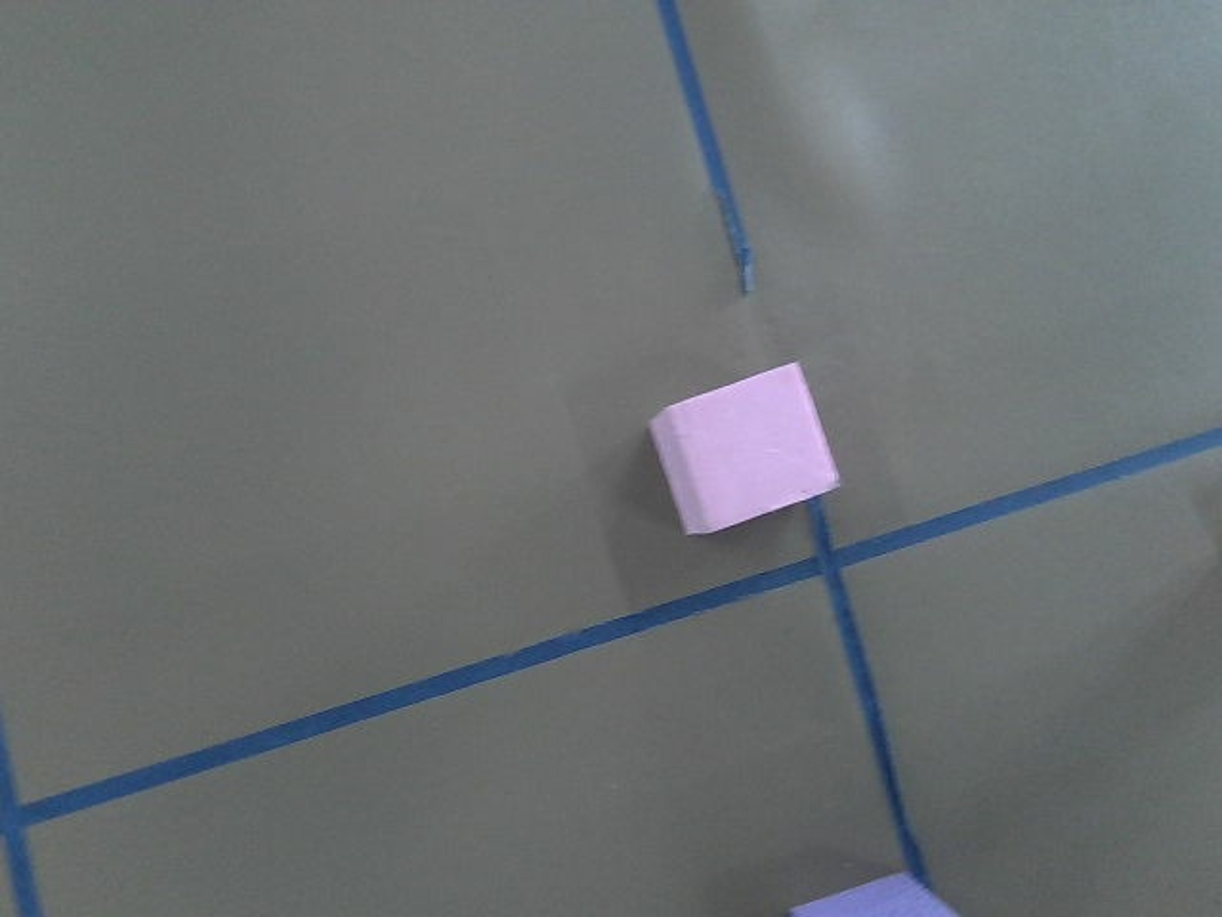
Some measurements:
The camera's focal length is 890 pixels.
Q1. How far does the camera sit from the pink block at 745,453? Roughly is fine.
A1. 38 centimetres

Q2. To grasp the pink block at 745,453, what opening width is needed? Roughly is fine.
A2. 7 centimetres

